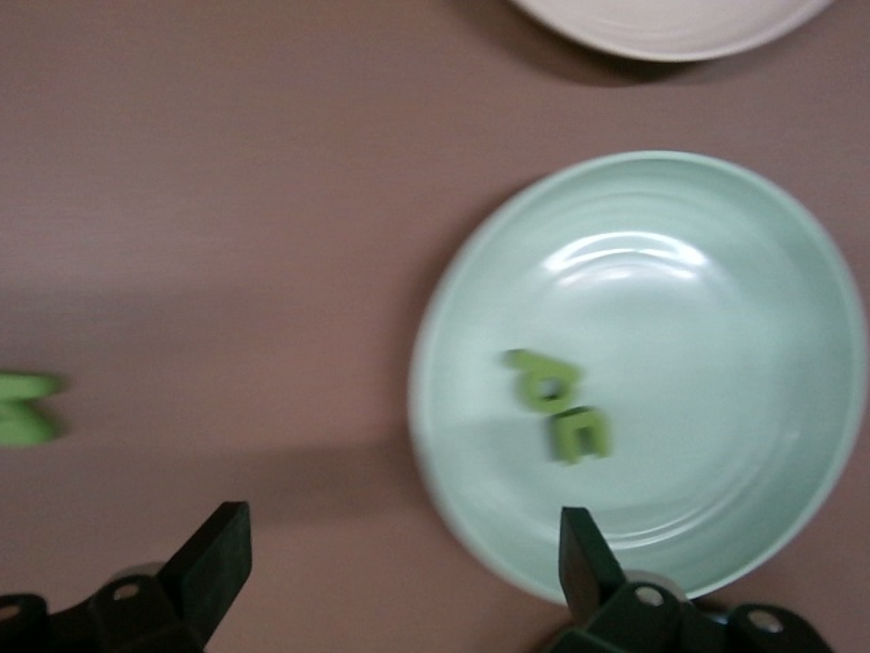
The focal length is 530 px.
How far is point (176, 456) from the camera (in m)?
0.230
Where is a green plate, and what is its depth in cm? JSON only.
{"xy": [669, 275], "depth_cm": 23.8}
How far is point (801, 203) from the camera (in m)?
0.246
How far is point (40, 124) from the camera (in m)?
0.208
